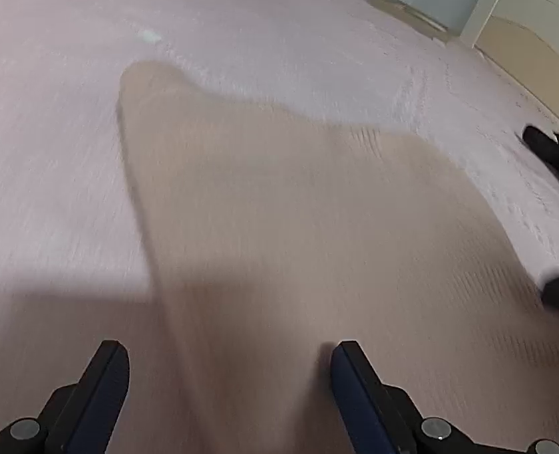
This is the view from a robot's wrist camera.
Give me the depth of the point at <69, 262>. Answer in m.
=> about 0.170 metres
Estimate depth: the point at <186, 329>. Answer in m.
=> about 0.153 metres
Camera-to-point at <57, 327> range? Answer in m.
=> about 0.146 metres
